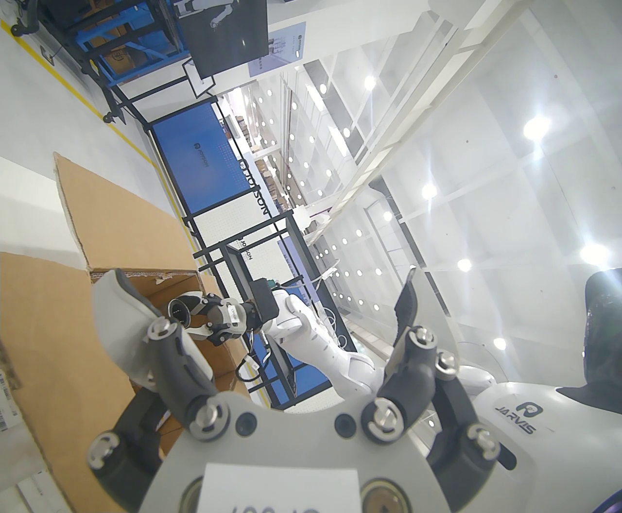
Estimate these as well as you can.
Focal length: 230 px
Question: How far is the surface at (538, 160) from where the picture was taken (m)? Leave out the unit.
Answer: 3.16

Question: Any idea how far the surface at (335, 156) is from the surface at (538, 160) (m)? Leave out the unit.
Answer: 3.74

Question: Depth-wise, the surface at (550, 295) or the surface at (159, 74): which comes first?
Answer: surface at (159, 74)

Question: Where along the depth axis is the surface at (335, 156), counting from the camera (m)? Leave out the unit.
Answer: 5.60

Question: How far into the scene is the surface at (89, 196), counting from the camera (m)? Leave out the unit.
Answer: 0.23

